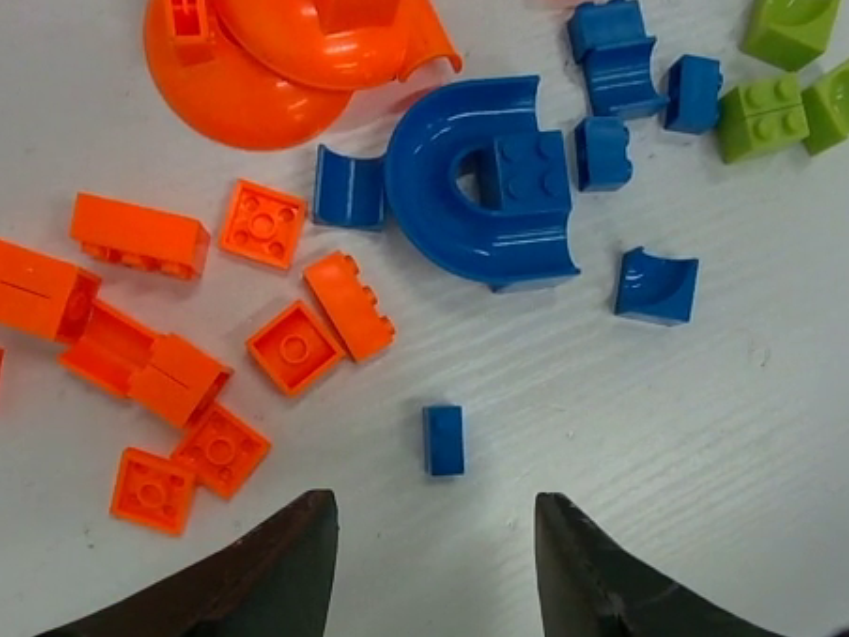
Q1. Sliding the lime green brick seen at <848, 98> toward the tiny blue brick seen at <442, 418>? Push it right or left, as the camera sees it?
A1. left

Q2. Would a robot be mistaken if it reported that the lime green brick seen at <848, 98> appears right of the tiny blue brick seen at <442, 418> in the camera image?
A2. no

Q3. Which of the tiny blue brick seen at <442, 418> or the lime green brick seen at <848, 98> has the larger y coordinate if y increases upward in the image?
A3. the lime green brick

